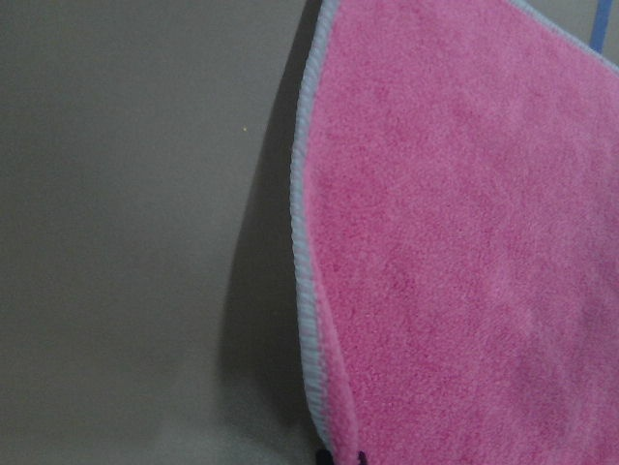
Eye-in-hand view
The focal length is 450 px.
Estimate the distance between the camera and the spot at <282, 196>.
170mm

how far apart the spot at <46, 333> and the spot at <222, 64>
108mm

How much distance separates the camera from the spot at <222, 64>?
163mm

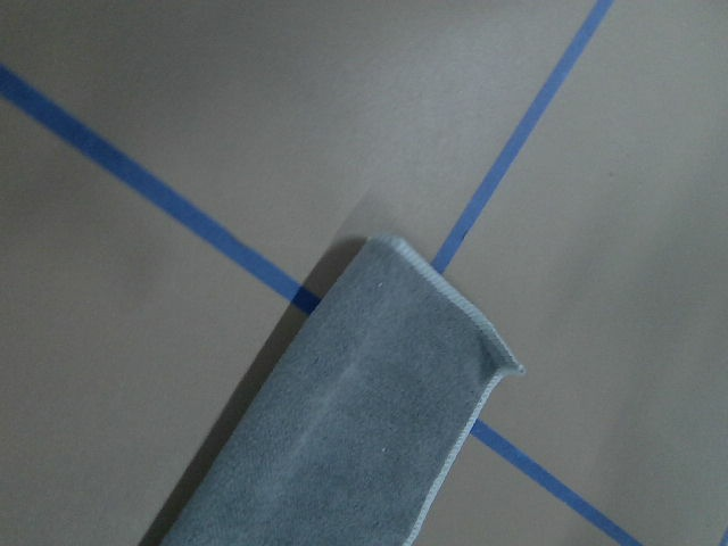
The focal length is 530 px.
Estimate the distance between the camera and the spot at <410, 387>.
286mm

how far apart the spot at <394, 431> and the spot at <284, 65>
194mm

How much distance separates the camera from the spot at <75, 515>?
221mm

